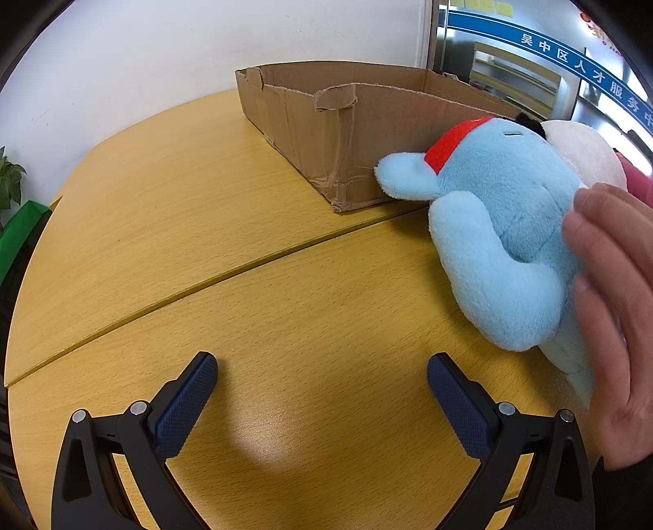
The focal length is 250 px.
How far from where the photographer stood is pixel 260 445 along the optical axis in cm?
8.8

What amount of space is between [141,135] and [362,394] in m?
0.54

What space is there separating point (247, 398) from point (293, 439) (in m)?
0.03

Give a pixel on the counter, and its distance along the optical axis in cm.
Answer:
(204,252), 14.4 cm

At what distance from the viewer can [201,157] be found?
22.9cm

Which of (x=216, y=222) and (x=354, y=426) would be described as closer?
(x=354, y=426)

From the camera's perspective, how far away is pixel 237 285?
134mm

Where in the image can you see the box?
(347, 134)

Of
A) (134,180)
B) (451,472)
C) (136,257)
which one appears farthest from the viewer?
(134,180)

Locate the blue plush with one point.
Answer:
[502, 228]

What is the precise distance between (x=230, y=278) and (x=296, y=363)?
62 mm

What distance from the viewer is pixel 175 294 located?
12.7 cm

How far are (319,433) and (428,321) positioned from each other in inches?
3.12

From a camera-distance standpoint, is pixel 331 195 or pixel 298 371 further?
pixel 331 195

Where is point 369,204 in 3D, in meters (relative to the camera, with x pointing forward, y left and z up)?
(0.173, -0.033, 0.053)

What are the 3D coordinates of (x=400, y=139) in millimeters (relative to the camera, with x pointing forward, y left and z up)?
(131, -48, 85)

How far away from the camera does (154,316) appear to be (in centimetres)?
11.9

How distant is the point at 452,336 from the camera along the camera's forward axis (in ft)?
0.39

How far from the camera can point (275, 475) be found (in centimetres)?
8.0

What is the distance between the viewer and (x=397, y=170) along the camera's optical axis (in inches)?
5.13
